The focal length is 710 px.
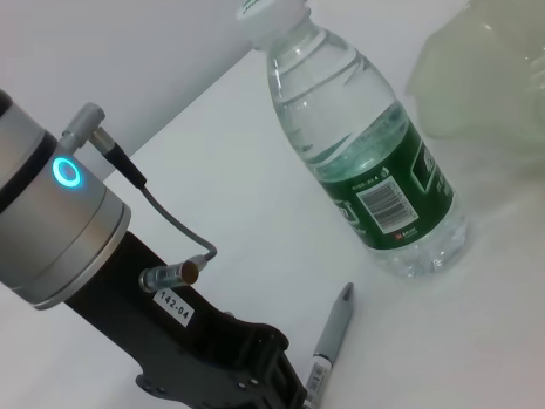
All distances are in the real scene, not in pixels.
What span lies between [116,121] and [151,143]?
5.9cm

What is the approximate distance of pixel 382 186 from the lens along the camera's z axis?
0.362 metres

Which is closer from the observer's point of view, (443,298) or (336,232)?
(443,298)

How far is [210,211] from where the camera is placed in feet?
2.037

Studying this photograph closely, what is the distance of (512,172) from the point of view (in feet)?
1.400

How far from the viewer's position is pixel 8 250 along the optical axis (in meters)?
0.277

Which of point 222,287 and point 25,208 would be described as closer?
point 25,208

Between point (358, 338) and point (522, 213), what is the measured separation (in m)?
0.114

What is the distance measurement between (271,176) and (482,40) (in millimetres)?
205

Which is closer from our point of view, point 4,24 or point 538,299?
point 538,299

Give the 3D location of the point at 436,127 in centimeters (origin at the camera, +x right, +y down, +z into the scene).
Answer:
(9.5, -4.5, 41.1)

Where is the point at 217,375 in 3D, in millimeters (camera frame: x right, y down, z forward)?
(-24, 75, 314)

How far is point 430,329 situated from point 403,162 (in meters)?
0.089

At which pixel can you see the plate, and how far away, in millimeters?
[481, 72], 478 millimeters

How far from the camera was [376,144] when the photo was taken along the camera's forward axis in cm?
35.3

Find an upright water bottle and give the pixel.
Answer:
(366,154)

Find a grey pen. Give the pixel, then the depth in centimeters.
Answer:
(331, 340), 39.4 centimeters

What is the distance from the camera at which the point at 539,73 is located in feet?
1.561

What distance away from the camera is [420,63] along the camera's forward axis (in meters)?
0.472

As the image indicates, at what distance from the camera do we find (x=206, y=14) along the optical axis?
87.7cm
